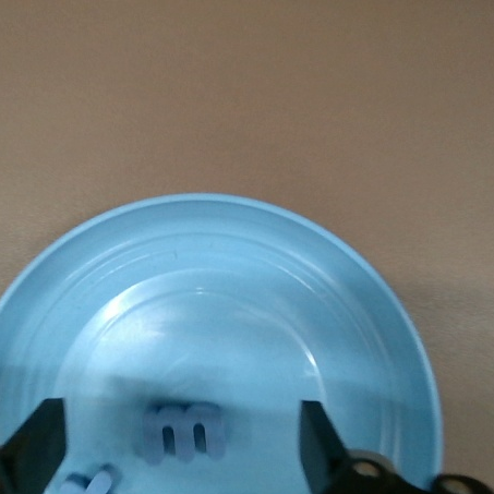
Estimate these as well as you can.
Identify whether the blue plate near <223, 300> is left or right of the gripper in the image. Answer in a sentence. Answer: To center on the blue plate near <223, 300>, the arm must translate right.
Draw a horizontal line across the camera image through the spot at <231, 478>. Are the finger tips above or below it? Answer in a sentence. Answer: In the camera image, the finger tips are above the spot at <231, 478>.
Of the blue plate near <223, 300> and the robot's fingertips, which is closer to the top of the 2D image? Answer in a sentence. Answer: The blue plate near <223, 300> is closer to the top edge than the robot's fingertips.
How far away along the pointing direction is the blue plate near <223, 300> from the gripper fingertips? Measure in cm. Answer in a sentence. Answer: The along-axis distance from the fingertips to the blue plate near <223, 300> works out to 3.7 cm.
